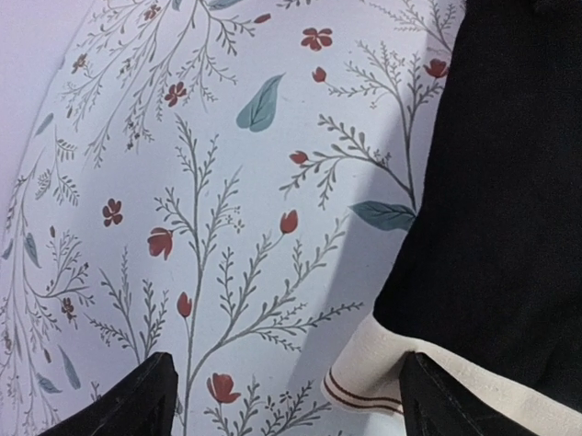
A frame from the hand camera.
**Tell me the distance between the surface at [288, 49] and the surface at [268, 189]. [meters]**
0.073 meters or so.

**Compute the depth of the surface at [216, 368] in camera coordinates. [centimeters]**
Its depth is about 12.6 centimeters.

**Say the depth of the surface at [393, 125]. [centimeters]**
It's 12.3 centimeters away.

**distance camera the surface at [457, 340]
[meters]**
0.094 meters or so.

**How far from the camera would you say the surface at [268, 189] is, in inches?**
Around 5.2 inches.

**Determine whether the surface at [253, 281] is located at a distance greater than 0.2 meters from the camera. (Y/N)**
N

